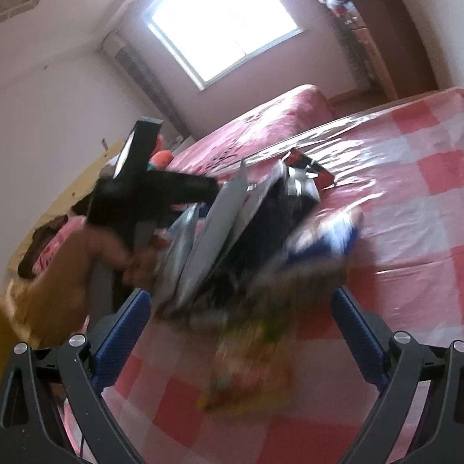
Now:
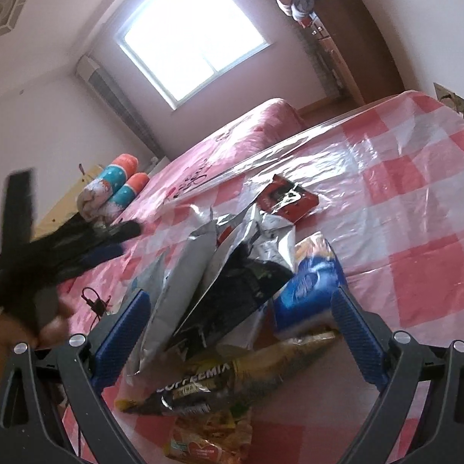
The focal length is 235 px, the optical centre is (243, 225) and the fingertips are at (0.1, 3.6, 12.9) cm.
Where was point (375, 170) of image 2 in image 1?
[431, 161]
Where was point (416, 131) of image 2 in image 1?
out of view
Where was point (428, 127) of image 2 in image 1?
out of view
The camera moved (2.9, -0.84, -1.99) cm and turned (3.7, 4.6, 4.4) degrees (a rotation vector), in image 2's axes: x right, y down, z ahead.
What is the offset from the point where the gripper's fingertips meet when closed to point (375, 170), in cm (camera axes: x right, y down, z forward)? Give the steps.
In image 1: (431, 161)
Lens distortion: too large to triangulate
Depth by eye ≈ 20.5 cm
Right of the camera ≈ 13.3 cm
Down from the camera ≈ -5.5 cm
From the fingertips = (right, down, depth) − fingertips = (13.3, -5.5, 20.5) − (0.1, 3.6, 12.9) = (13.2, -9.1, 7.6) cm
Would closing now pinch that exact spot? no
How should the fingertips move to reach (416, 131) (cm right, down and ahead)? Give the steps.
In image 1: out of view, so can't triangulate
Depth by eye ≈ 19.3 cm
Right of the camera ≈ 19.3 cm
Down from the camera ≈ -10.6 cm
From the fingertips = (right, down, depth) − fingertips = (19.3, -10.6, 19.3) − (0.1, 3.6, 12.9) = (19.2, -14.2, 6.4) cm
Would closing now pinch that exact spot? no
